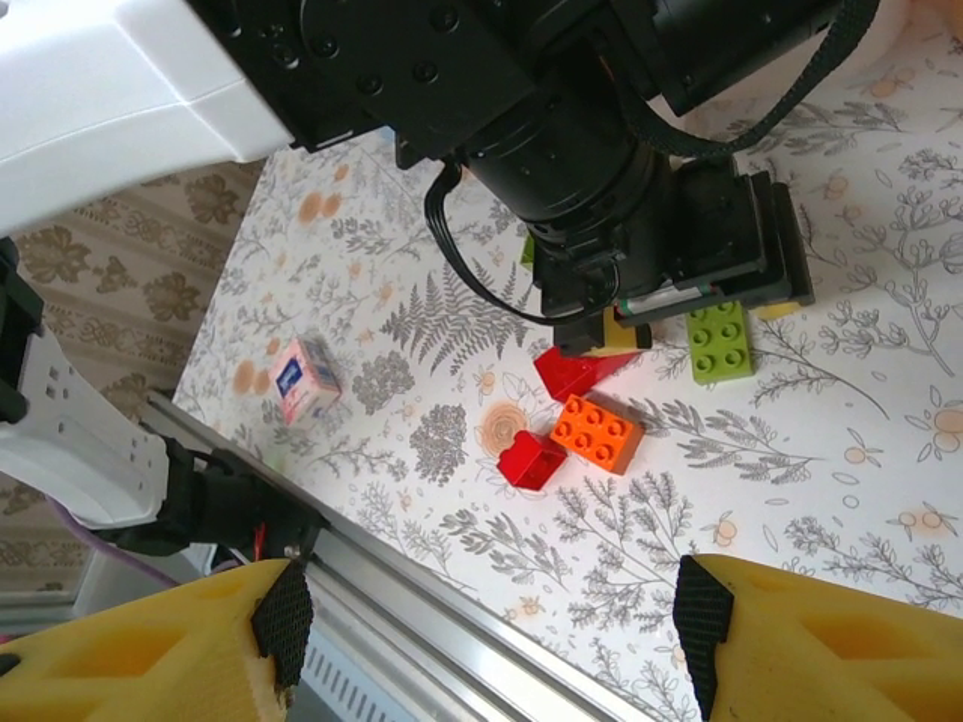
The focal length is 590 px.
In photo terms, if a rope tied to the green square brick at [716, 330] is pulled rightwards, does the green square brick at [716, 330] move toward the centre or away from the centre? Away from the centre.
Turning the image 90 degrees counterclockwise, in which half would the green square brick at [716, 330] land, bottom or top? Top.
